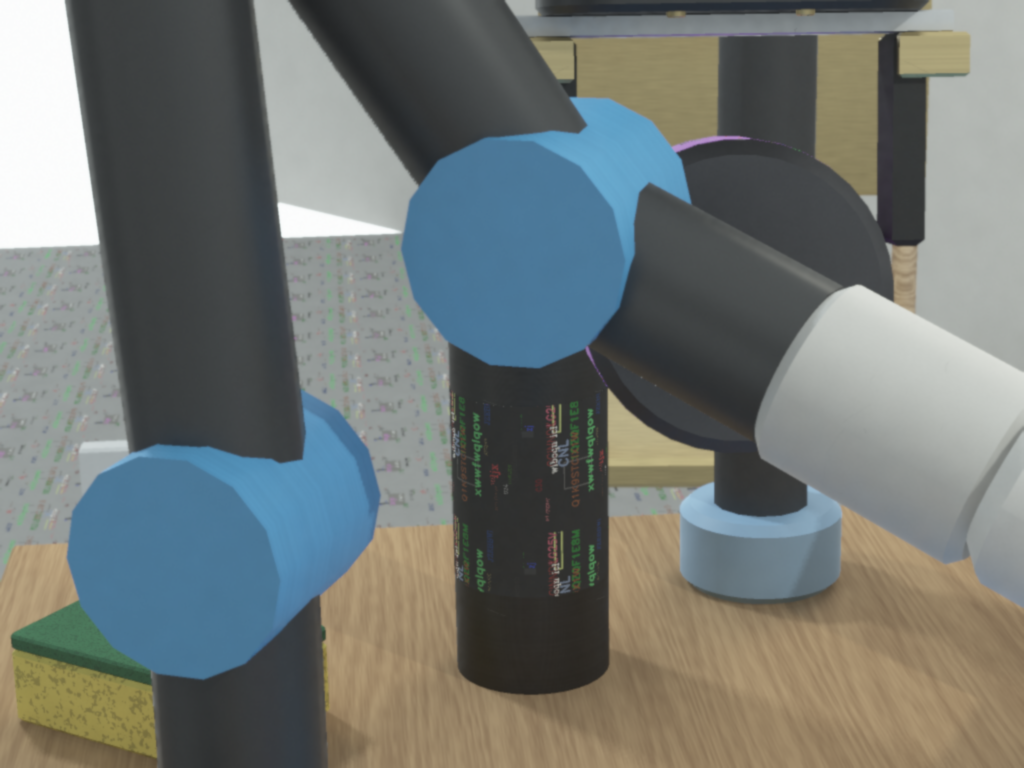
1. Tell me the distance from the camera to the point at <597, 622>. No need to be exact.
841 millimetres
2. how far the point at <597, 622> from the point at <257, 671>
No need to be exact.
343 millimetres
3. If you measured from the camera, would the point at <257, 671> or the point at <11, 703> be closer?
the point at <257, 671>
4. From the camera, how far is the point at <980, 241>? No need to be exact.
3879 millimetres
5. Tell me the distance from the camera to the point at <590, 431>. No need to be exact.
816 millimetres
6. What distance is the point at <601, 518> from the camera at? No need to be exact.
832 millimetres
